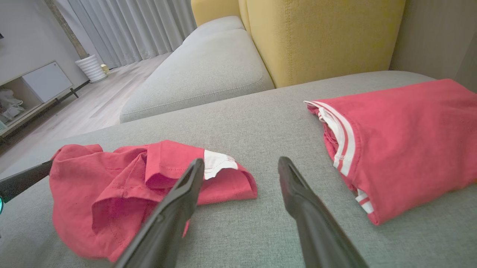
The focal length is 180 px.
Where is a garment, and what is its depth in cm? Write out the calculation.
Location: (122, 186)
Edges: (53, 204), (256, 196)
Span in the image = √((256 − 53)² + (204 − 196)²) = 203 px
Actual span ≈ 20.9 cm
Distance from the camera = focal length × actual span ÷ span in the image = 180 × 20.9 ÷ 203 = 18.5 cm
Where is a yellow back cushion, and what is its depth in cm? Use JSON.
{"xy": [321, 34], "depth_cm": 44.1}
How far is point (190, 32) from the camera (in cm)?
327.9
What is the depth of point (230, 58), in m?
0.733
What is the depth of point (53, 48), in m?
2.498
